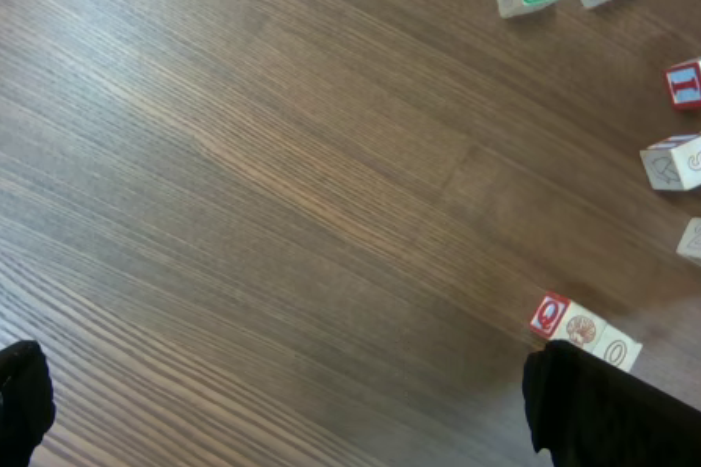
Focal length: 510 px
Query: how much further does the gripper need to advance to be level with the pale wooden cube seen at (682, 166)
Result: Looks like 23.6 centimeters.
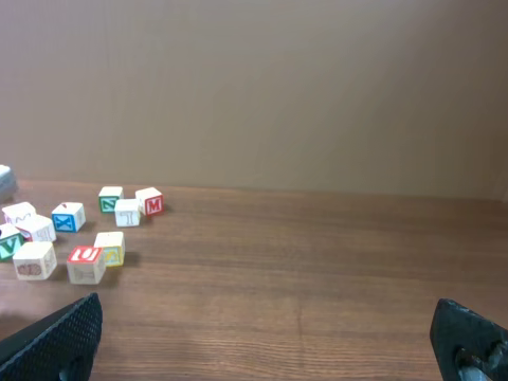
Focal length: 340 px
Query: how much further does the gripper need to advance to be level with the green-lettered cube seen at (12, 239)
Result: Looks like 27.0 centimeters.
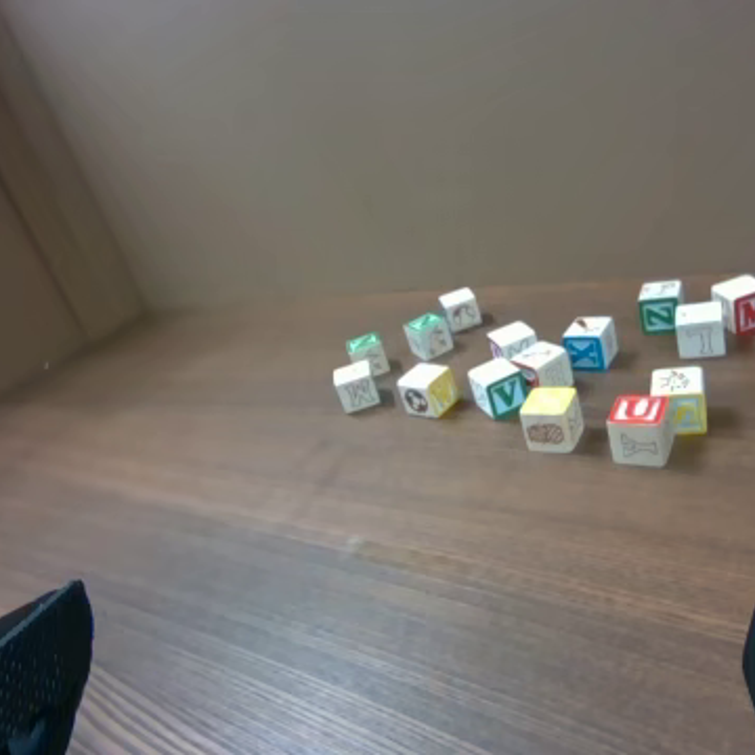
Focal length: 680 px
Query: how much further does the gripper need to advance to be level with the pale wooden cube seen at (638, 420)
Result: Looks like 26.8 centimeters.
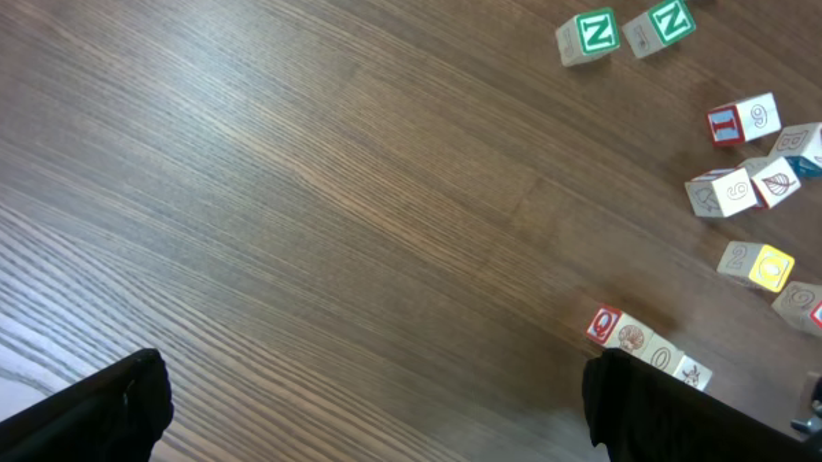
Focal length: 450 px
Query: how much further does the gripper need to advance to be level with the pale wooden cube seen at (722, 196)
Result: Looks like 23.6 centimeters.
